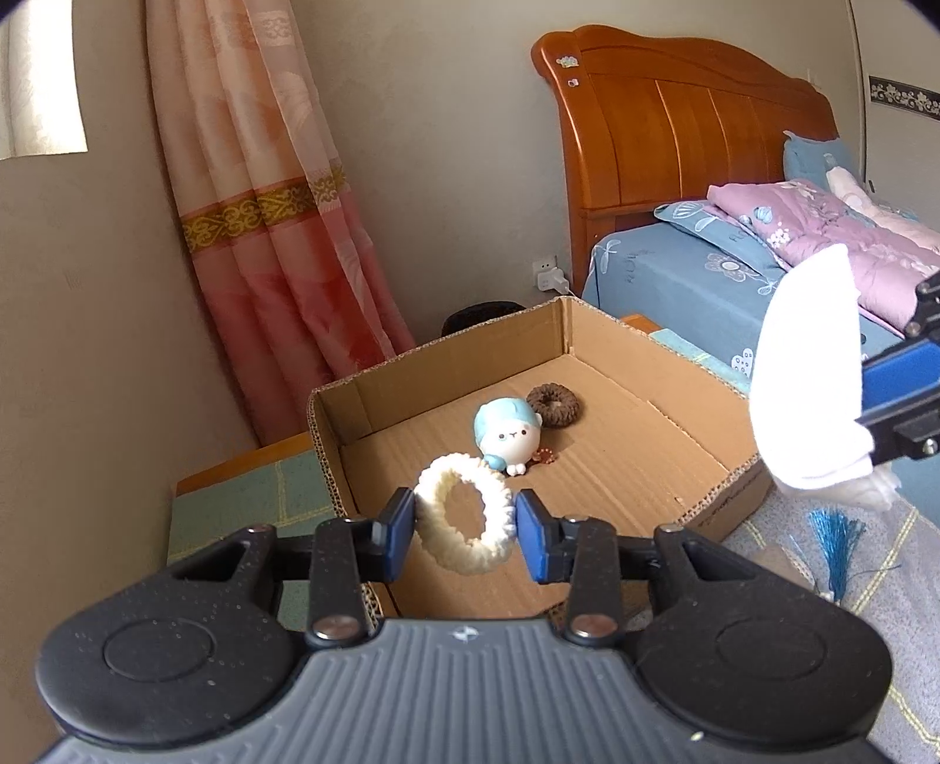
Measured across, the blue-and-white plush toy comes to 4.4 cm.
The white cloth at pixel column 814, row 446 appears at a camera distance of 7.5 cm.
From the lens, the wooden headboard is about 99.6 cm away.
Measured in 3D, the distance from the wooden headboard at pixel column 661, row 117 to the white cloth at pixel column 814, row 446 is 132.5 cm.
